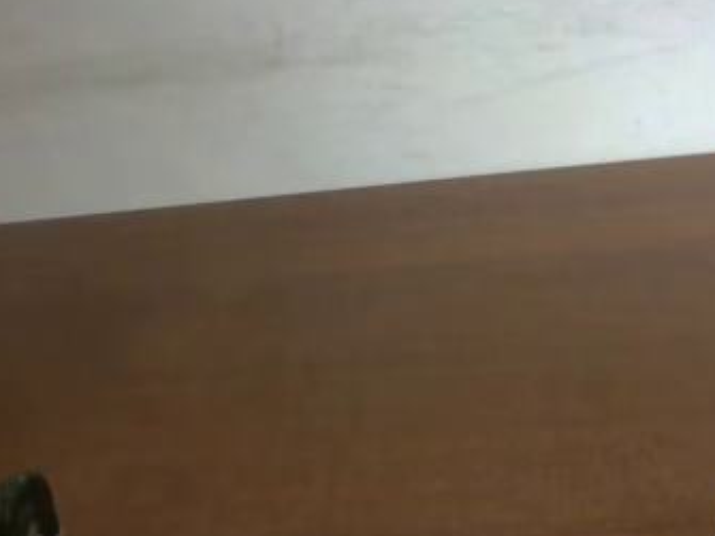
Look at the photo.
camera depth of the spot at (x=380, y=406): 0.369 meters.
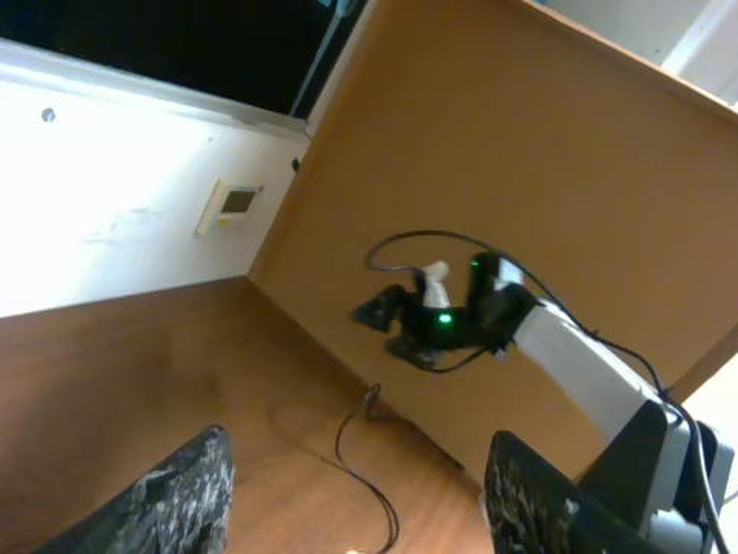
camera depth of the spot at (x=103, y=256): 0.822 meters.
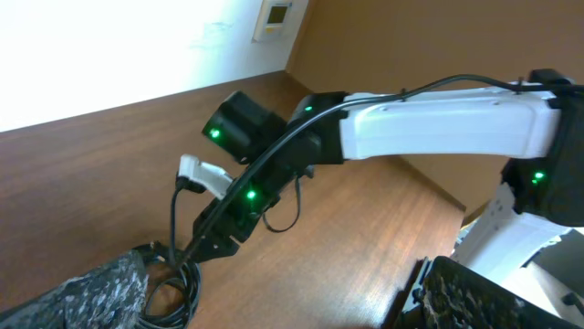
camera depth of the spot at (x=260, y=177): 0.346 meters.
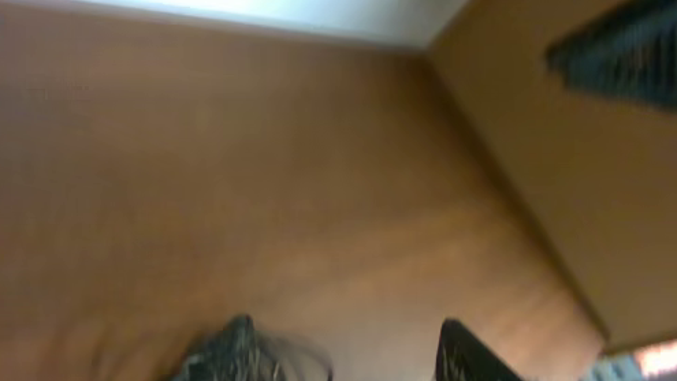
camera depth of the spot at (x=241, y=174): 0.602 meters.
